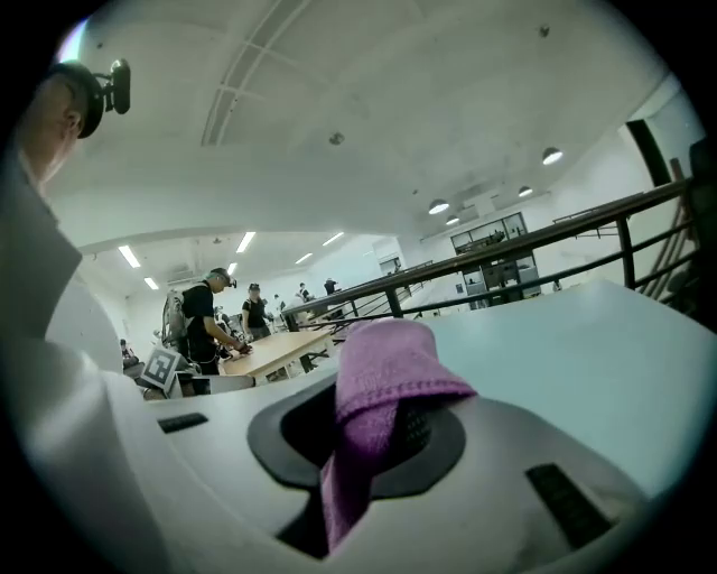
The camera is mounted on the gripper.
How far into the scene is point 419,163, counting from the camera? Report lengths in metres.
Somewhere near 3.19 m.
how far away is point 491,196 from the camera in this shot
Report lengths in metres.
Close to 4.49 m.
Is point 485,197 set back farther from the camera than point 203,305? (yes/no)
yes
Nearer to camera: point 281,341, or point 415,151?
Point 281,341.
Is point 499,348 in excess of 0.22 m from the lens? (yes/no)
yes
